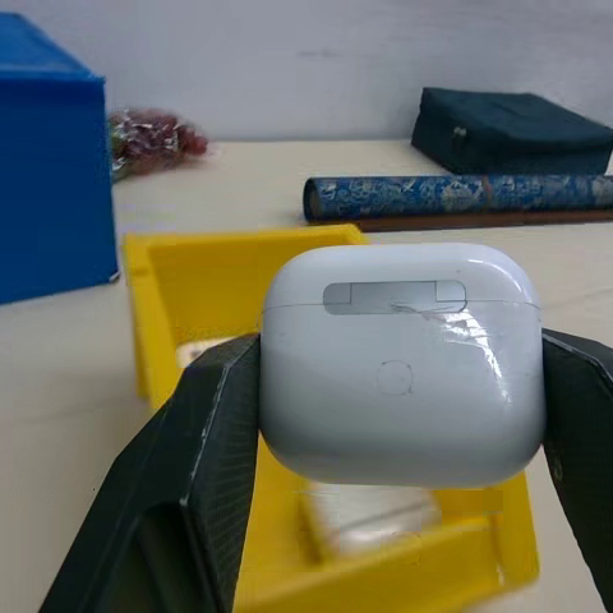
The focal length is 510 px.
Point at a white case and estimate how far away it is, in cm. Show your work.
Location: (402, 364)
Edges: (262, 365), (542, 365)
Apparent size = 542 − 262 = 280 px
Actual size ≈ 5.0 cm
Depth = focal length × actual size ÷ apparent size = 510 × 5.0 ÷ 280 = 9.1 cm
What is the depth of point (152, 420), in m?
0.069
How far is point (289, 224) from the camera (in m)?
0.482
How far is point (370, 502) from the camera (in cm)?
19.7
